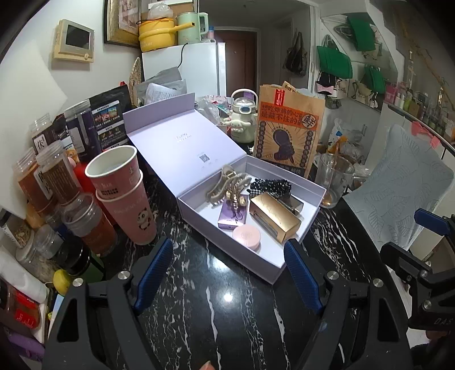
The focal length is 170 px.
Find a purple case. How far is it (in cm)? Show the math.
Location: (228, 221)
Endpoints: (221, 210), (247, 213)
Size in pixels = √((247 - 221)² + (213 - 210)²) = 26 px
Physical size ≈ 5.3 cm
Distance = focal length · physical size / size in pixels = 170 · 5.3 / 26 = 34.7 cm
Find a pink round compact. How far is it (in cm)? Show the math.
Location: (247, 235)
Endpoints: (235, 228), (260, 242)
Size in pixels = √((260 - 235)² + (242 - 228)²) = 29 px
Physical size ≈ 5.0 cm
Distance = focal length · physical size / size in pixels = 170 · 5.0 / 29 = 29.3 cm
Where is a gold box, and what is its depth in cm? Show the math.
Location: (269, 212)
Endpoints: (263, 227), (283, 205)
Size in pixels = √((283 - 263)² + (227 - 205)²) = 30 px
Physical size ≈ 5.6 cm
Distance = focal length · physical size / size in pixels = 170 · 5.6 / 30 = 31.7 cm
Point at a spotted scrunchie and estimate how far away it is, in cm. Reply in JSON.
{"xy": [277, 188], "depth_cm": 36.6}
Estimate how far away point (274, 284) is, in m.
0.248
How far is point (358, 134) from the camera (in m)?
1.625
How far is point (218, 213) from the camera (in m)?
0.364
